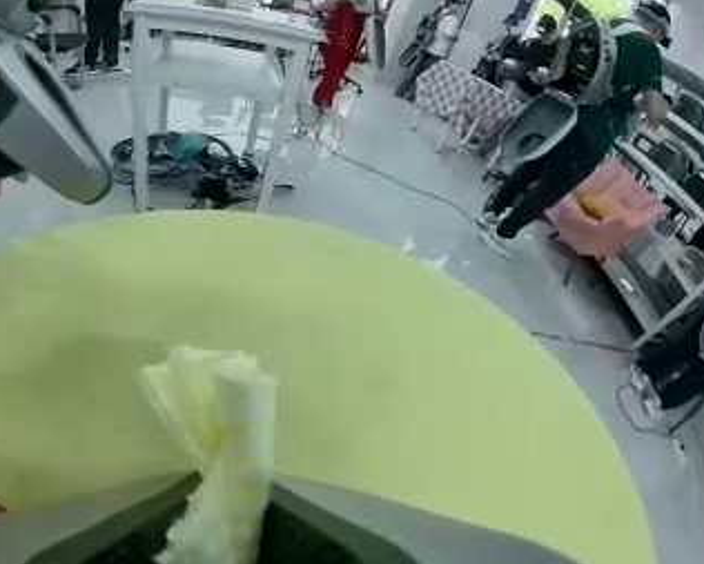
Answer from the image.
Point (90, 188) is how far from the camera? Tell me briefly. Somewhere near 120 mm.
Depth check: is point (326, 237) in front of point (364, 179) from the camera's point of view? Yes or no? yes
What is the distance between the camera and point (201, 250)? Tell me briefly. It's 205 mm away.
What's the camera's distance to point (417, 132)? Tell me briefly. The camera is 3362 mm from point (417, 132).
Point (61, 449) — depth? Tell me briefly. The depth is 94 mm.
